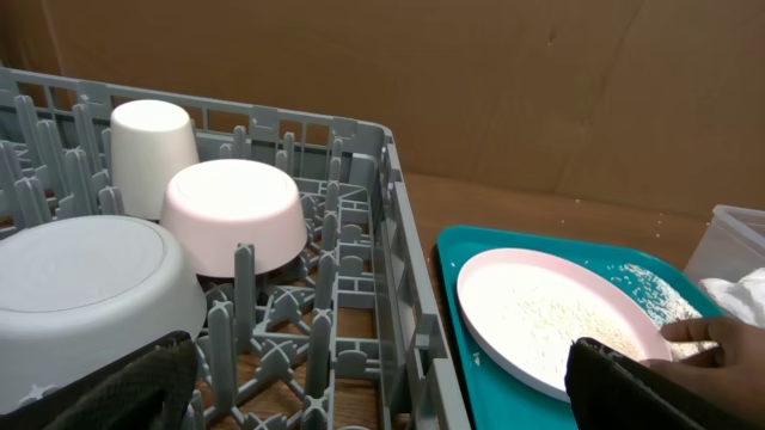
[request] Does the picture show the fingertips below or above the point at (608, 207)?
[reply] below
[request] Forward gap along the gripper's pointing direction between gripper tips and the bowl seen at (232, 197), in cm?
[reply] 19.5
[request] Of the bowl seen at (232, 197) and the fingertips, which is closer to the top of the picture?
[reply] the bowl seen at (232, 197)
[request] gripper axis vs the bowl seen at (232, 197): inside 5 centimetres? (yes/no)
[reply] no
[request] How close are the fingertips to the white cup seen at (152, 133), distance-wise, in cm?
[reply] 28.9
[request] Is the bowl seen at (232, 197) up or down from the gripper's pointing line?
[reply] down
